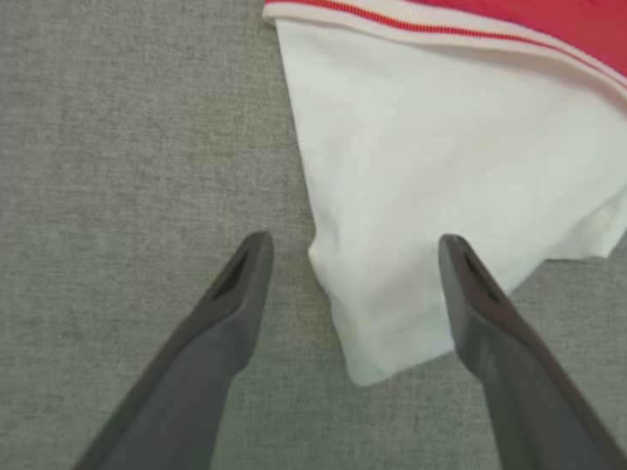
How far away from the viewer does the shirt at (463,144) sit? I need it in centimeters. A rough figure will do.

13

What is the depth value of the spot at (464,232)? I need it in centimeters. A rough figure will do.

12

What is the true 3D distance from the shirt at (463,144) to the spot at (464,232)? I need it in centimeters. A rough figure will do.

3

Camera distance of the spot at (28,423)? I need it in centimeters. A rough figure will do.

12

